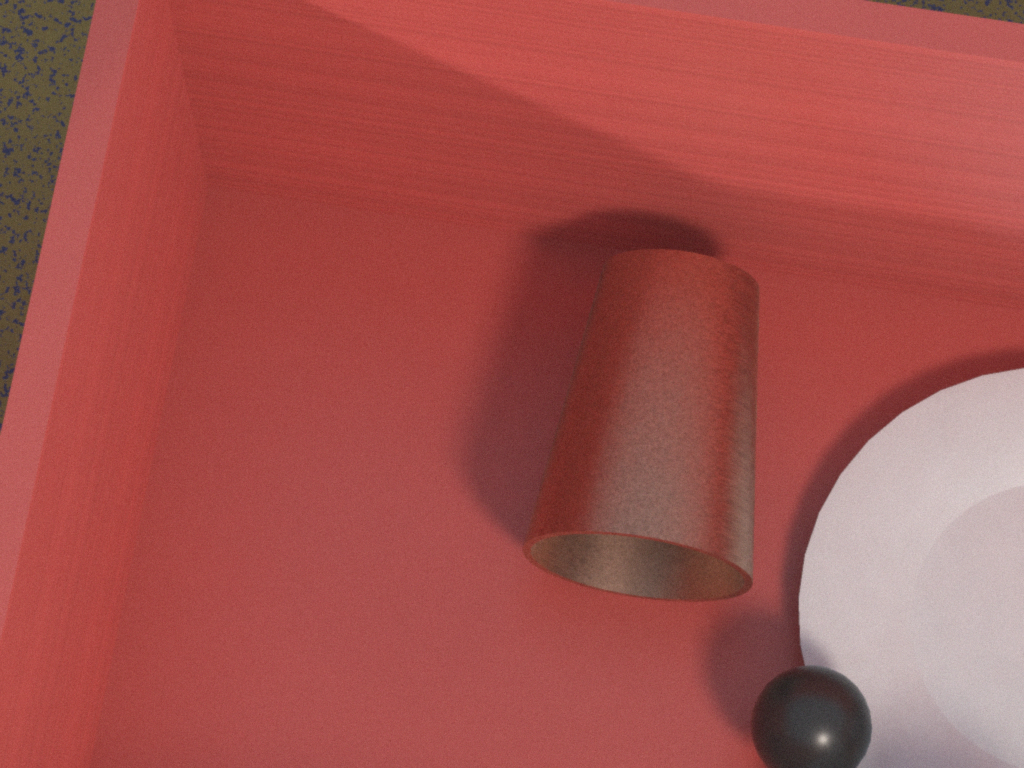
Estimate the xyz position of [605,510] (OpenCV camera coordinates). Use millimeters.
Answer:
(32, 44, 1109)

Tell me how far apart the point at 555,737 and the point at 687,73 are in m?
0.256

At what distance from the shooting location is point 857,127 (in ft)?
3.548

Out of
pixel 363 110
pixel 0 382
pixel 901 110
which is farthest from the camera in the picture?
pixel 0 382

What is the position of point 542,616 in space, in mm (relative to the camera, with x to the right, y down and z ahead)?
(11, 85, 1179)

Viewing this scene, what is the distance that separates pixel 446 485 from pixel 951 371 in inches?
7.70

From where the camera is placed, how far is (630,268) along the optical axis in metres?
1.153

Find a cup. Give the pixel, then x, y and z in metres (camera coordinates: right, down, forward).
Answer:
[657,435], at (0.051, 0.018, 1.119)

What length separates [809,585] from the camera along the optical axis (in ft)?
3.834

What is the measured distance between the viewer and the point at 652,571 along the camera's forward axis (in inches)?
46.45

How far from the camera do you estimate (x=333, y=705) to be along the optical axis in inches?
45.96

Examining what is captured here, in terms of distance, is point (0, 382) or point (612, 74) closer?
point (612, 74)

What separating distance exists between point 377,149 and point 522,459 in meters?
0.129

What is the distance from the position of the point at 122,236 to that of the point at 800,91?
229mm

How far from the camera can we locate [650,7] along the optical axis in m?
1.019

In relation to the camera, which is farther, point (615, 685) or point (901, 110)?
point (615, 685)

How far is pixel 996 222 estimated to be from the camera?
114.0 centimetres

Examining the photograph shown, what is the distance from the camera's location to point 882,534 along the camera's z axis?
1.179 m
